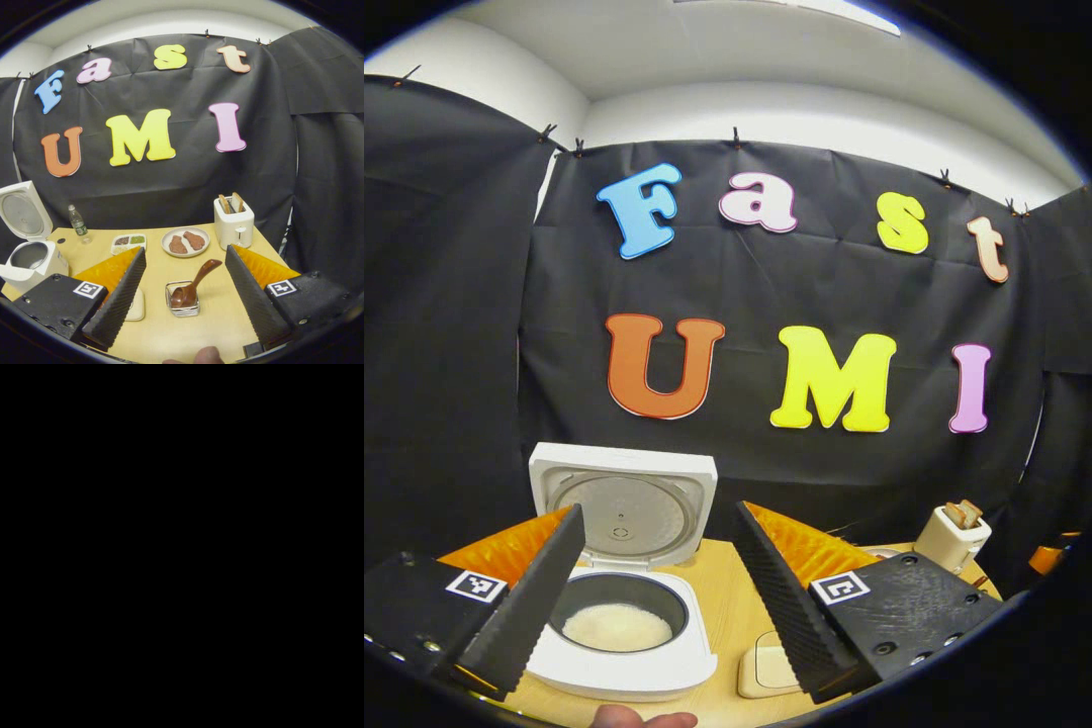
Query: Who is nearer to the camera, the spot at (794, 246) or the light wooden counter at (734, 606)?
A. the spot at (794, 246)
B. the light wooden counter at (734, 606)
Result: B
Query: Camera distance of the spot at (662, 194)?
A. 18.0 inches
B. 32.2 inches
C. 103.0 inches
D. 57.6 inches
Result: B
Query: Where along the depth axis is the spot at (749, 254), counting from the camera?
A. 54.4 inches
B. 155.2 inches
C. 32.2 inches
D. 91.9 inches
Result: C
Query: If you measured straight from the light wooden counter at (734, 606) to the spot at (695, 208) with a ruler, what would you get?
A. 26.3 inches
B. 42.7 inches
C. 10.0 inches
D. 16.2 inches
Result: B
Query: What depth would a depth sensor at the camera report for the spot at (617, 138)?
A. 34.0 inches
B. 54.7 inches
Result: A
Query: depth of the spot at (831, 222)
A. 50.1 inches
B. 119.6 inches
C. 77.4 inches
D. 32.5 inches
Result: D
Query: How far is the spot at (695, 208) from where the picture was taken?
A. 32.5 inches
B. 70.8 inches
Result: A
